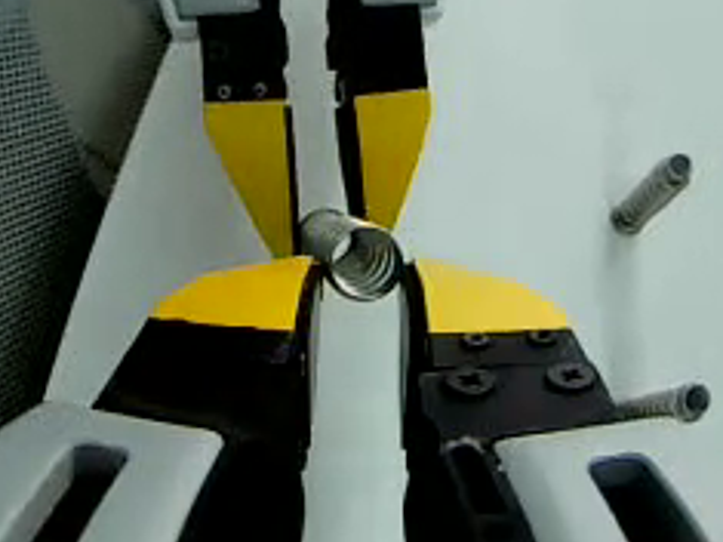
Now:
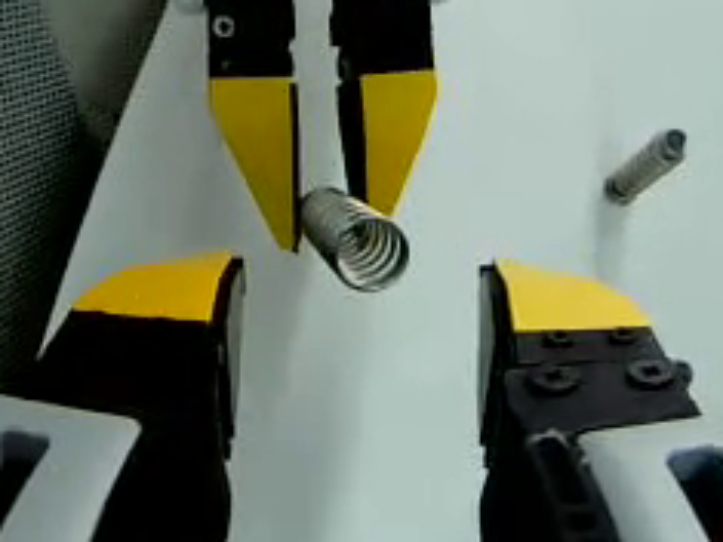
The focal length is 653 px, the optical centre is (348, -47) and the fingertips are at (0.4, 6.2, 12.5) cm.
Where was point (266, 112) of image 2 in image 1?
[261, 135]
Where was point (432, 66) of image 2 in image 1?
[425, 84]
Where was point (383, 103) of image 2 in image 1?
[378, 122]
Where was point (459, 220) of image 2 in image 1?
[462, 238]
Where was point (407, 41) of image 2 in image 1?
[400, 61]
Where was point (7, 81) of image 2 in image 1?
[8, 128]
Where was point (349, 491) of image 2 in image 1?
[367, 512]
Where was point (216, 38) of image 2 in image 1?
[211, 63]
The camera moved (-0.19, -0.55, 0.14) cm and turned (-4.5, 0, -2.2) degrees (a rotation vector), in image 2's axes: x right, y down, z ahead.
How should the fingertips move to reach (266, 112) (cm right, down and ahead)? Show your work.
Match in image 1: (261, 135)
Lens distortion: too large to triangulate
Depth ≈ 15.4 cm
Right of the camera ≈ -2.0 cm
Down from the camera ≈ 3.9 cm
Offset = (right, down, depth) − fingertips = (-2.0, 3.9, 15.4) − (0.4, 6.2, 12.5) = (-2.4, -2.3, 2.9) cm
Between the fingers? no
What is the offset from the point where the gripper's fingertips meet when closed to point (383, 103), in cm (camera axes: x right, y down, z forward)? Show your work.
Match in image 1: (378, 122)
Lens distortion: too large to triangulate
Depth ≈ 15.9 cm
Right of the camera = (x − centre x) × depth / focal length = (383 − 348) × 15.9 / 653 = 0.9 cm
Down from the camera = (y − centre y) × depth / focal length = (103 − (-47)) × 15.9 / 653 = 3.7 cm
Offset = (right, down, depth) − fingertips = (0.9, 3.7, 15.9) − (0.4, 6.2, 12.5) = (0.5, -2.5, 3.4) cm
Between the fingers? no
